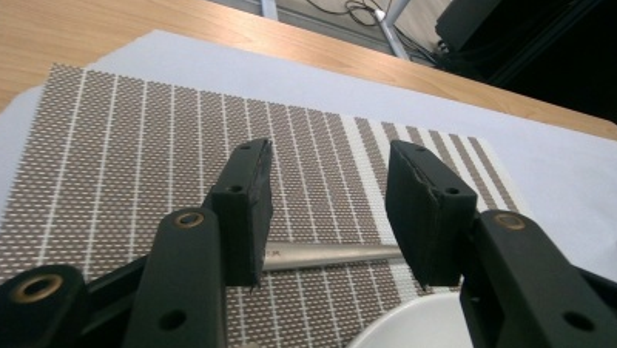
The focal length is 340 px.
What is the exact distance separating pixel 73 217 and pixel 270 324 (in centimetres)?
8.1

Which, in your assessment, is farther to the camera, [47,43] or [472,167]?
[472,167]

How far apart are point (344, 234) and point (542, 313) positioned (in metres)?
0.12

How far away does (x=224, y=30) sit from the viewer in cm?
25.2

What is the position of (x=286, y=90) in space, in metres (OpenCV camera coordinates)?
(-0.014, -0.053, 0.209)

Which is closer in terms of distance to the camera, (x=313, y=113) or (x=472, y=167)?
(x=313, y=113)

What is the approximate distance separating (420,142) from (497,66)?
68.07 inches

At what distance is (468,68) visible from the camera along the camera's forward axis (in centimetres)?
177.1

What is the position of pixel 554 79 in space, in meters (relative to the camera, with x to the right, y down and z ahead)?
(1.033, -0.399, 1.391)

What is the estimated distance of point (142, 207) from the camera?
0.13 m

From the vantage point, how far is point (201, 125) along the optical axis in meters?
0.17

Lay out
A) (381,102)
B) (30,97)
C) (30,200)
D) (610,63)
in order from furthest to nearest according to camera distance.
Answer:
(610,63) → (381,102) → (30,97) → (30,200)

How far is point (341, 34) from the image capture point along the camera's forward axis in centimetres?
170.7

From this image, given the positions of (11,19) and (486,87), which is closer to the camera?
(11,19)

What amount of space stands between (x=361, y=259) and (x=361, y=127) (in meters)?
0.09

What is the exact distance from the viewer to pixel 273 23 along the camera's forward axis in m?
0.28

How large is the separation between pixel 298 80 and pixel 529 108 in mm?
363

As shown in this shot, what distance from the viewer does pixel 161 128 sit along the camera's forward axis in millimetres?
154

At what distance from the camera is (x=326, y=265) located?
0.15 meters

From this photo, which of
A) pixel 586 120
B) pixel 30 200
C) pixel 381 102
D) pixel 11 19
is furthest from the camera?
pixel 586 120

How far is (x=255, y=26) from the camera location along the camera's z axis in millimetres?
272

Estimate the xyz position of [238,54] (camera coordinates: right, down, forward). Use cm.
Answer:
(-4.4, -7.5, 21.0)
